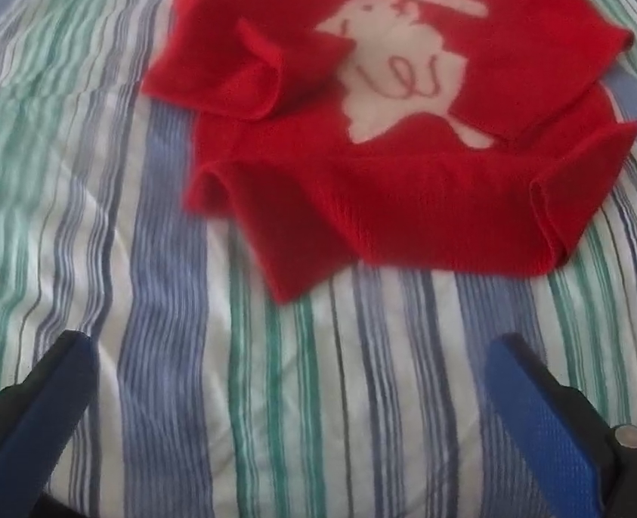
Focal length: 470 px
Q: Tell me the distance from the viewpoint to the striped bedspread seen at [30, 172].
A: 32.2 cm
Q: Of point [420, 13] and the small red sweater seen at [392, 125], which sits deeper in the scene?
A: Point [420, 13]
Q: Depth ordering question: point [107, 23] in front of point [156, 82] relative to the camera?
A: Nope
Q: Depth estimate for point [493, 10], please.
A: 38.3 cm
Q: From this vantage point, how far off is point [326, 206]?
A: 27.3 cm
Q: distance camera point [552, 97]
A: 33.2 cm
